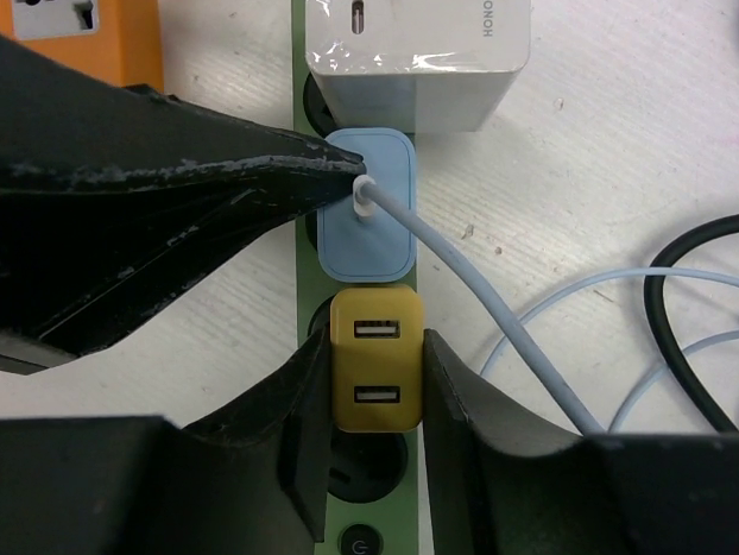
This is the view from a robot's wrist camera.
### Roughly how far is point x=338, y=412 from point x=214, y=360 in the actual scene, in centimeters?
Approx. 14.3 cm.

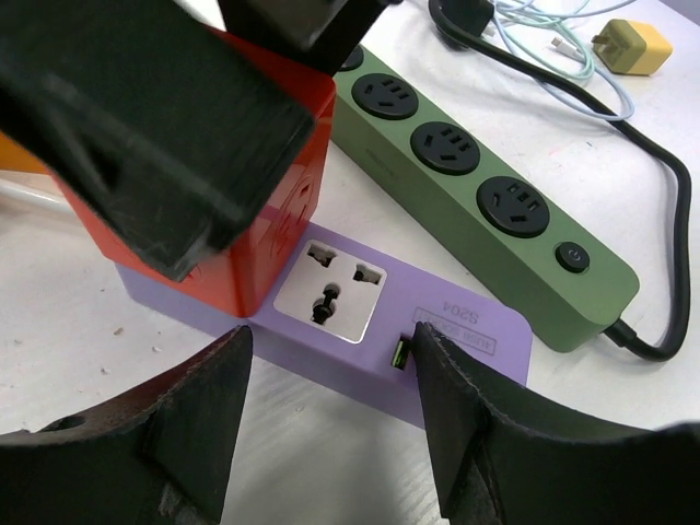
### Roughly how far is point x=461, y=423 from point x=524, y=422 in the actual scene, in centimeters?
Approx. 2.4 cm.

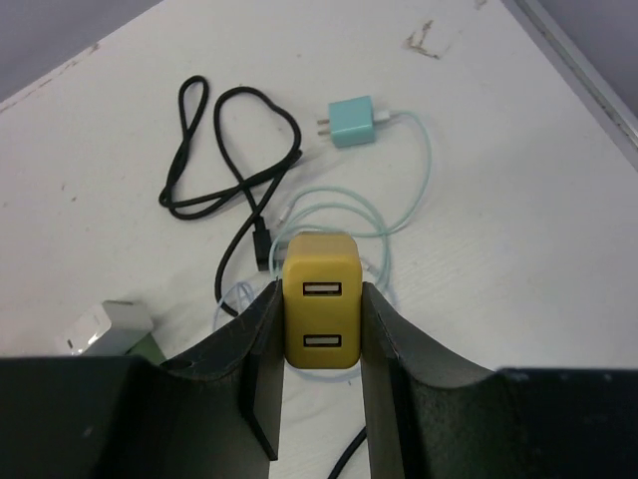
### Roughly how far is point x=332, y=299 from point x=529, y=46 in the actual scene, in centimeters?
Approx. 38.8 cm.

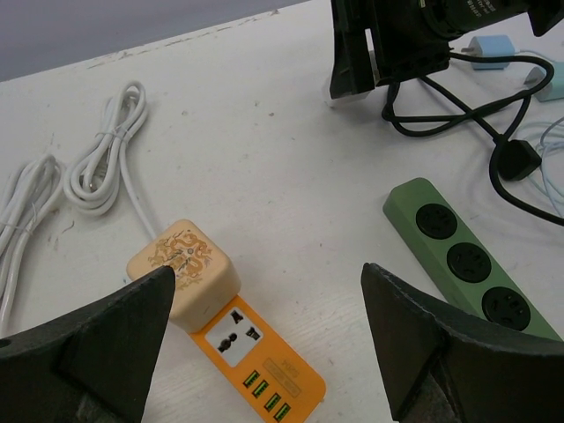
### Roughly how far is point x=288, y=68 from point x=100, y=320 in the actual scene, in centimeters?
Approx. 44.0 cm.

